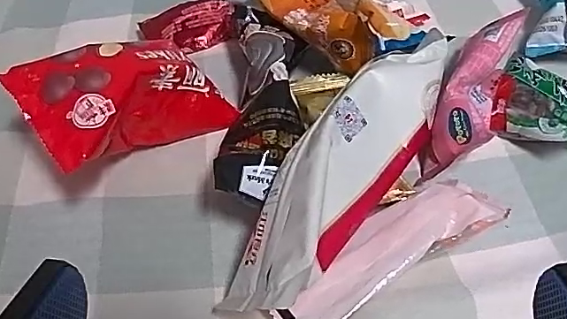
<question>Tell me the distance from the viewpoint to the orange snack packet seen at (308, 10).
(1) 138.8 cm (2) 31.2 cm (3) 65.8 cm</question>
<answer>2</answer>
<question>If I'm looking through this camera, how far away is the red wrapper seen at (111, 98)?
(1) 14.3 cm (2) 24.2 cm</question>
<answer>2</answer>
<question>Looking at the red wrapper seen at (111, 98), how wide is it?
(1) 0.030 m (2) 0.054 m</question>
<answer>2</answer>
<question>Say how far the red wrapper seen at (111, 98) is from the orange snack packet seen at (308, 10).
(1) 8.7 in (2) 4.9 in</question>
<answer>2</answer>
